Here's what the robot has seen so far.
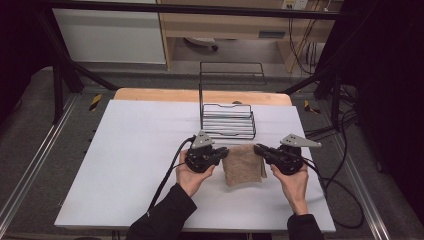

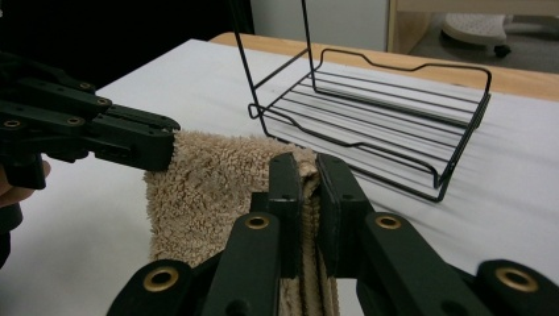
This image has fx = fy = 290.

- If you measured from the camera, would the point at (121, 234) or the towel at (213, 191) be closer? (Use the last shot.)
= towel at (213, 191)
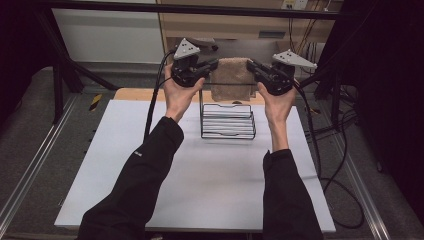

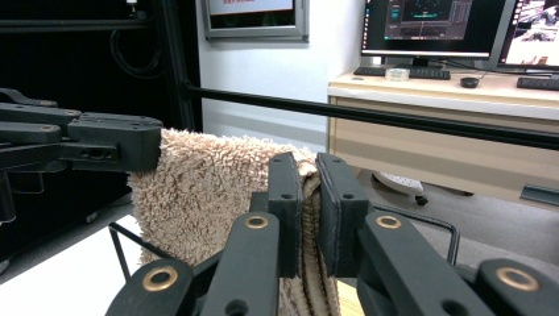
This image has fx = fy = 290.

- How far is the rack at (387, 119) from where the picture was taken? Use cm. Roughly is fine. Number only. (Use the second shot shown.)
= 33
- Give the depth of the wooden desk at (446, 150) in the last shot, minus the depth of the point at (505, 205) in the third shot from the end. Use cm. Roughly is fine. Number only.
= 98
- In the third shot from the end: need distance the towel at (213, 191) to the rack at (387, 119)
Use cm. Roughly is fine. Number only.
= 26
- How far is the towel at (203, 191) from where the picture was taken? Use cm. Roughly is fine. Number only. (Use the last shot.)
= 14
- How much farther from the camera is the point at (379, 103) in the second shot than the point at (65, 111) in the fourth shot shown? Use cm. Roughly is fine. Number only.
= 20
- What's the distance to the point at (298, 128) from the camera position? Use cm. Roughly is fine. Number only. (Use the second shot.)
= 35
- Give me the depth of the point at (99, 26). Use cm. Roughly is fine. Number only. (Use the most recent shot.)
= 116
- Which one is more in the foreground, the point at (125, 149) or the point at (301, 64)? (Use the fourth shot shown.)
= point at (125, 149)
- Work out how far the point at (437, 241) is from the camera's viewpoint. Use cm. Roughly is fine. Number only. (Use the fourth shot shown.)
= 141
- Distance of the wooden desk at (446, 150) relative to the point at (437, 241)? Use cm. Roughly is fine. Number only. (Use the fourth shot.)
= 49
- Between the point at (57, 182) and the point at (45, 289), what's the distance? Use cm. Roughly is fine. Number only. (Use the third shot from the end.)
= 16
